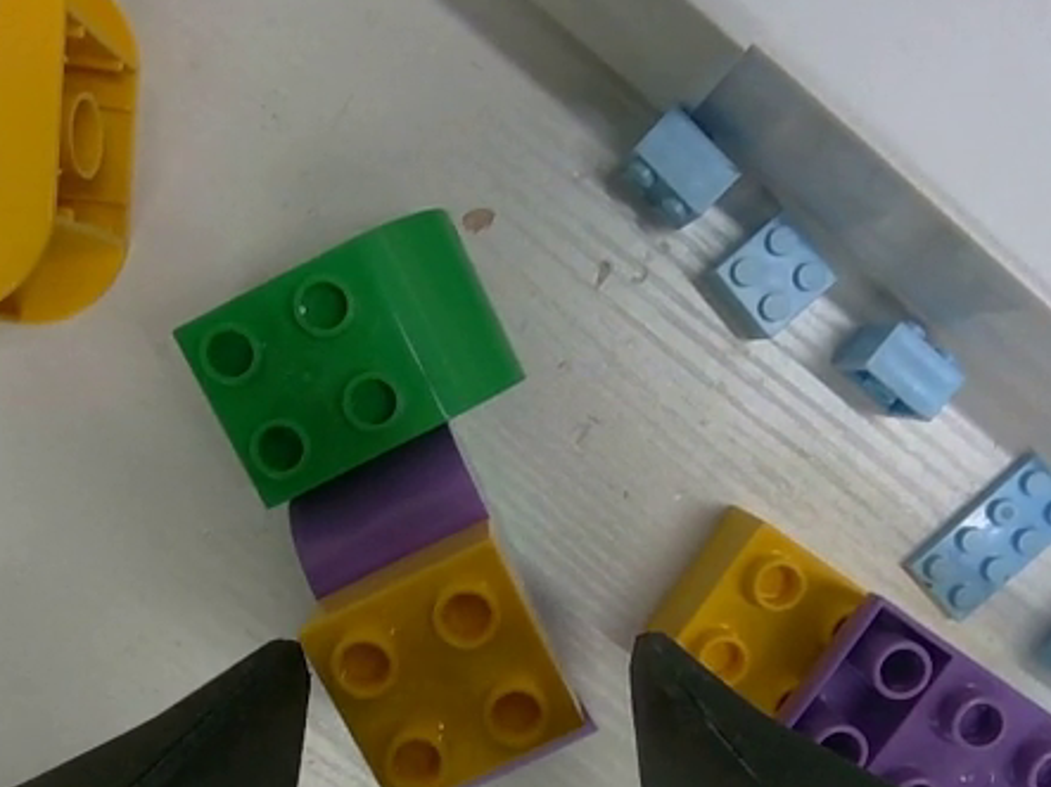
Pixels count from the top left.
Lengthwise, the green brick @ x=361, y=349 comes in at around 1.8 inches.
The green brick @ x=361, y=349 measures 1.2 inches across.
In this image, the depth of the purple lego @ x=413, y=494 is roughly 5.9 inches.
